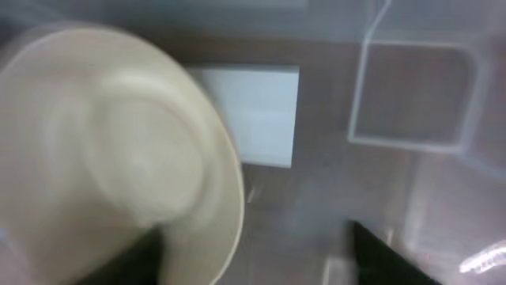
Moving the cream bowl near (118, 158) toward the white label: is that a move to the left or to the right in this view?
right
Which way does the cream bowl near (118, 158) have to go in the picture to reach the white label? Up or down?
up
